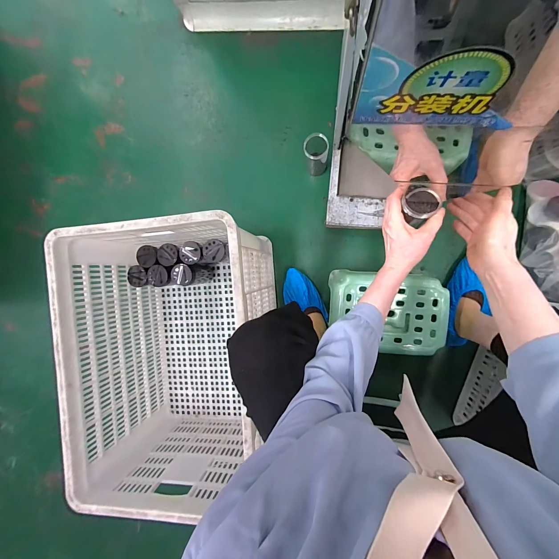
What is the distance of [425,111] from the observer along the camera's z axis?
0.19 m

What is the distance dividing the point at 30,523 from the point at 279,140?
1543mm

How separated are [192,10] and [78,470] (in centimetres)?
120.3

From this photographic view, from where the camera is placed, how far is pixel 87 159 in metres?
0.88

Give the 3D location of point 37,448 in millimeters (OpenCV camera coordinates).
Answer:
(-864, 603, 956)

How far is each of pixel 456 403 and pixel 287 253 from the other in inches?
25.40

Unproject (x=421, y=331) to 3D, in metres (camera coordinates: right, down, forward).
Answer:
(0.334, 0.122, 0.629)

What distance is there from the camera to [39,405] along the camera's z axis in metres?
0.95

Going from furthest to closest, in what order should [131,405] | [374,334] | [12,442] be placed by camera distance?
[12,442] > [131,405] > [374,334]

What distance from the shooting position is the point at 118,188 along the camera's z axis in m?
0.90

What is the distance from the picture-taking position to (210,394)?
869 millimetres

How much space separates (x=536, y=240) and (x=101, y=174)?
128.6 cm

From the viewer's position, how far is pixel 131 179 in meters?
0.89

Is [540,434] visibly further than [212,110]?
No

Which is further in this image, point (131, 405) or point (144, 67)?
point (144, 67)

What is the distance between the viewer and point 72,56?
2.782ft

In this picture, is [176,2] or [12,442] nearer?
[176,2]

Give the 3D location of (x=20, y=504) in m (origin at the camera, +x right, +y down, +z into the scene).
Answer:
(-0.911, 0.794, 0.943)

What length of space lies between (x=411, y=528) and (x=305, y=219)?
2.396 ft

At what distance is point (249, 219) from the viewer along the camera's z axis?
863 millimetres

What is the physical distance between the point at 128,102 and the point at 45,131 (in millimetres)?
302

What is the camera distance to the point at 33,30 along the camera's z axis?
2.799 ft

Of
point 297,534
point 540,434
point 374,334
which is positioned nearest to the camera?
point 297,534
